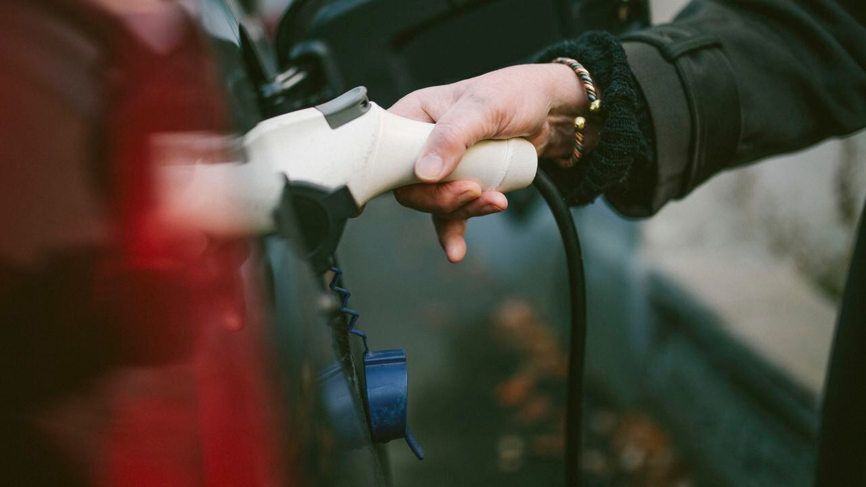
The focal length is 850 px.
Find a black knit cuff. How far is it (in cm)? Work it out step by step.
Location: (618, 122)
Edges: (603, 33), (609, 193)
Span in pixels = sqrt((609 - 603)^2 + (193 - 33)^2) = 160 px
Actual span: about 10.4 cm
Distance = focal length * actual span / span in pixels = 850 * 10.4 / 160 = 55.2 cm
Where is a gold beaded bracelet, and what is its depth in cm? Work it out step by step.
Location: (593, 105)
Edges: (579, 159), (581, 64)
Span in pixels = sqrt((581 - 579)^2 + (159 - 64)^2) = 95 px
Actual span: about 6.3 cm
Distance = focal length * actual span / span in pixels = 850 * 6.3 / 95 = 56.4 cm
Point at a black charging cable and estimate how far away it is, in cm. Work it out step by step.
Location: (574, 327)
Edges: (548, 176), (579, 483)
Span in pixels = sqrt((579 - 548)^2 + (483 - 176)^2) = 309 px
Actual span: about 20.1 cm
Distance = focal length * actual span / span in pixels = 850 * 20.1 / 309 = 55.3 cm
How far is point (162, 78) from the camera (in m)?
0.35
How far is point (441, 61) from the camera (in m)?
0.64
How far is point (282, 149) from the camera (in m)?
0.41
